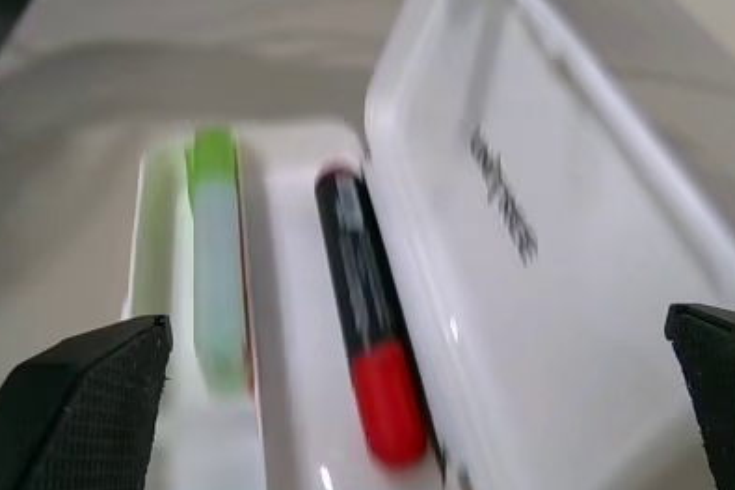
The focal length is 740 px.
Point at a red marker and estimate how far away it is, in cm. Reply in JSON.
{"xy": [380, 371], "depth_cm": 21.3}
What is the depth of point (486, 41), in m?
0.220
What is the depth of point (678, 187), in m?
0.149
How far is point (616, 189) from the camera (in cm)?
15.5
